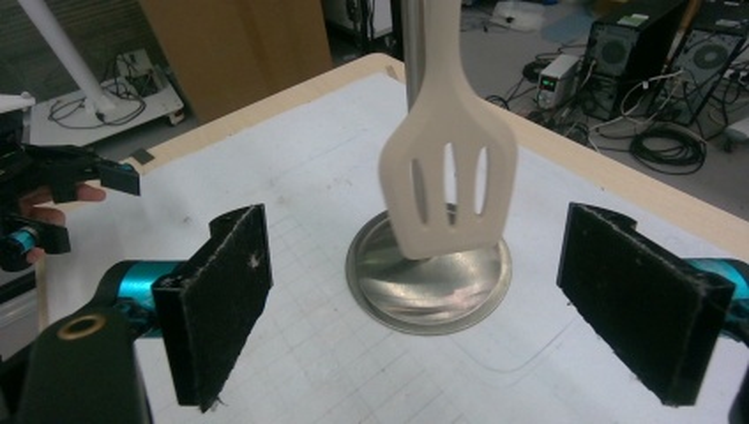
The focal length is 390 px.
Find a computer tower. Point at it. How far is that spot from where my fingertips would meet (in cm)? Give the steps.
Where the fingertips would meet: at (404, 233), depth ≈ 11.2 cm
Computer tower: at (709, 48), depth ≈ 126.9 cm
Ahead = object depth - fingertip depth = 126.9 - 11.2 = 115.7 cm
Right of the fingertips ≈ 110.4 cm
Down from the fingertips ≈ -54.8 cm
Total distance = sqrt(ahead^2 + right^2 + down^2) = sqrt(115.7^2 + 110.4^2 + (-54.8)^2) = 169.0 cm
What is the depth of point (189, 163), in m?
0.51
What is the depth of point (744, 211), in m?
1.17
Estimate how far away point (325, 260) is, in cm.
36.6
